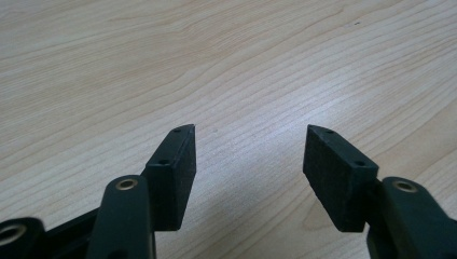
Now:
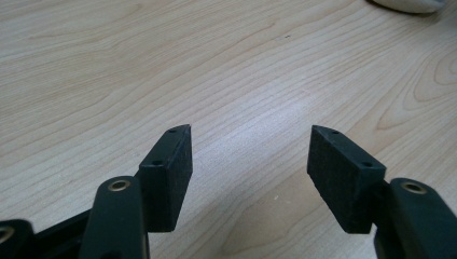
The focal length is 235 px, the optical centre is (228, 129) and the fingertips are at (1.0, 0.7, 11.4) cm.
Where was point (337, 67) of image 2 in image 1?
[413, 55]
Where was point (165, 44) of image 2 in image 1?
[234, 28]
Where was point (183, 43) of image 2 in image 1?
[252, 27]
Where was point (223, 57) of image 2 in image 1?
[292, 42]
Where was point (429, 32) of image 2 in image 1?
out of view
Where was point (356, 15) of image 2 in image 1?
[432, 2]
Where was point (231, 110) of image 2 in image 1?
[303, 94]
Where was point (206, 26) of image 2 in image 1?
[273, 11]
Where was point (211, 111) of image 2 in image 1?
[285, 93]
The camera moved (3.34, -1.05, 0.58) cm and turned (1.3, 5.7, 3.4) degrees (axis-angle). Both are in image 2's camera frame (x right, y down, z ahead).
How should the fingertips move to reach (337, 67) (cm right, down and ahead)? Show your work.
Same point in image 1: (413, 55)
Lens distortion: small
With the camera's turn undone = (413, 55) rotated by (-1.3, -5.7, -3.4) degrees = (373, 56)
Parallax in x = 373 − 337 = 36 px
Pixels from centre = 373 − 228 = 145 px
Depth = (focal length × move right − pixels from centre × move ahead) ÷ parallax = (235 × 3.34 − 145 × 0.58) ÷ 36 = (784.9 − 84.1) ÷ 36 = 700.8 ÷ 36 = 19.5 cm
Right of the camera = (x − centre x) × depth ÷ focal length = (337 − 228) × 19.5 ÷ 235 = 9.0 cm
Down from the camera = (y − centre y) × depth ÷ focal length = (67 − 129) × 19.5 ÷ 235 = -5.1 cm
Offset = (right, down, depth) − fingertips = (9.0, -5.1, 19.5) − (1.0, 0.7, 11.4) = (8.0, -5.8, 8.1) cm
Between the fingers? no
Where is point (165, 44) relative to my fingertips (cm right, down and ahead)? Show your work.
Same point in image 1: (234, 28)
Lens distortion: small
With the camera's turn undone = (234, 28) rotated by (-1.3, -5.7, -3.4) degrees = (205, 34)
Parallax in x = 205 − 165 = 40 px
Pixels from centre = 205 − 228 = -23 px
Depth = (focal length × move right − pixels from centre × move ahead) ÷ parallax = (235 × 3.34 − (-23) × 0.58) ÷ 40 = (784.9 − (-13.34)) ÷ 40 = 798.24 ÷ 40 = 20.0 cm
Right of the camera = (x − centre x) × depth ÷ focal length = (165 − 228) × 20.0 ÷ 235 = -5.4 cm
Down from the camera = (y − centre y) × depth ÷ focal length = (44 − 129) × 20.0 ÷ 235 = -7.2 cm
Offset = (right, down, depth) − fingertips = (-5.4, -7.2, 20.0) − (1.0, 0.7, 11.4) = (-6.4, -7.9, 8.6) cm
Between the fingers? no
